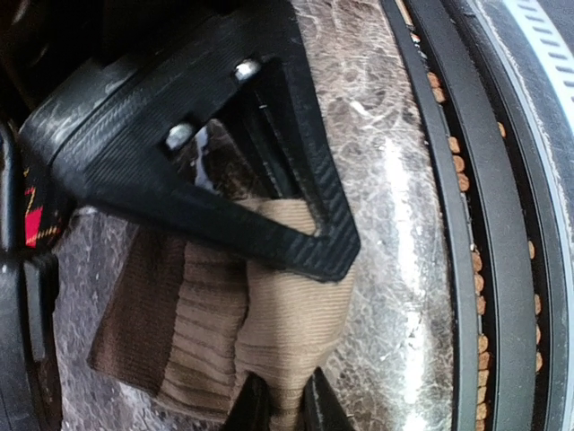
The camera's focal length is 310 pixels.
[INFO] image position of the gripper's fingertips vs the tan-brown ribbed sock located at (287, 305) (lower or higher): lower
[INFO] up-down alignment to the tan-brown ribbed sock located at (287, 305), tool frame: up by 2.9 cm
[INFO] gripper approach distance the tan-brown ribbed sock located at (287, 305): 0.6 cm
